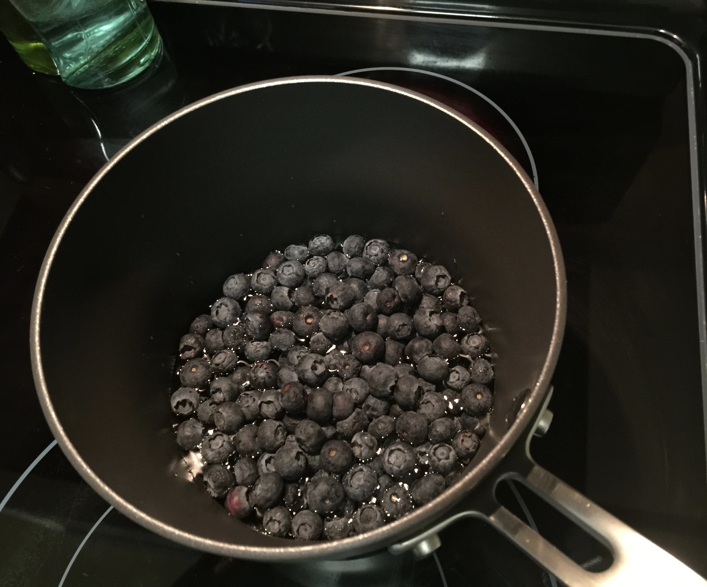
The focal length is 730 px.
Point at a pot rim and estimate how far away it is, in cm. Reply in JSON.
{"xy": [301, 547], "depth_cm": 22.8}
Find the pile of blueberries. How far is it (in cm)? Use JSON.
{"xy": [335, 387], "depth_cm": 34.2}
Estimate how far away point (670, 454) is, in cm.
30.6
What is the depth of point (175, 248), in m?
0.35
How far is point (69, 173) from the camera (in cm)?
39.1
